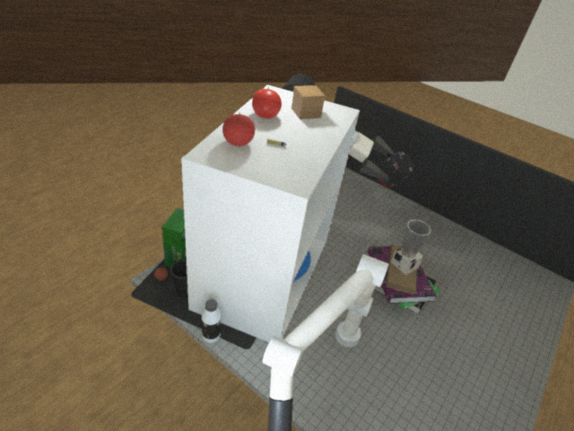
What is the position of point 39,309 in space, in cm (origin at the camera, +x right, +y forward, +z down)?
(-124.8, 207.3, 47.2)

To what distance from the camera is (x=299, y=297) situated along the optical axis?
1.247m

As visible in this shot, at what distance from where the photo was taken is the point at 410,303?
124.8cm

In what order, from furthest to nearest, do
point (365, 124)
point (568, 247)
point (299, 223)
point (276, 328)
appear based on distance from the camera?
point (365, 124)
point (568, 247)
point (276, 328)
point (299, 223)

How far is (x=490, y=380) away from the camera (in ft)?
3.685

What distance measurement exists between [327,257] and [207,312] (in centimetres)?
51.4

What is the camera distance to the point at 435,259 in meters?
1.468

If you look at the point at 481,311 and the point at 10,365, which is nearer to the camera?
the point at 481,311

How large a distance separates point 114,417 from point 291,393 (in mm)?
1351

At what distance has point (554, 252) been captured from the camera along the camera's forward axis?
1.460 meters

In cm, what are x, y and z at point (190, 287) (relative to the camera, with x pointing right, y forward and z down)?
(-26.1, 111.3, 19.5)

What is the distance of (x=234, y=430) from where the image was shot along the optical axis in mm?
1743

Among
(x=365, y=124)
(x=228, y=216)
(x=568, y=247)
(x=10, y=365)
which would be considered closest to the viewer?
(x=228, y=216)

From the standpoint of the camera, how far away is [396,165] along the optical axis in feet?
4.267

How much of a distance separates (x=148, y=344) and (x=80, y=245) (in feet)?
2.720

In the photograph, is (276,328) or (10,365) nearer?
(276,328)

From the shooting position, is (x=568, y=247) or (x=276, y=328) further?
(x=568, y=247)

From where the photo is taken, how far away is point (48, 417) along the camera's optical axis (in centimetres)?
169.2

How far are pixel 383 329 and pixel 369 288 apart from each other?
354 mm

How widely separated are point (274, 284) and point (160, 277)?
1.392 ft

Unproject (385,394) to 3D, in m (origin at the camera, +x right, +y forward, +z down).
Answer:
(0.251, 1.054, 0.458)

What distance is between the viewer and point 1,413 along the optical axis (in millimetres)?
1684

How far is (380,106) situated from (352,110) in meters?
0.546
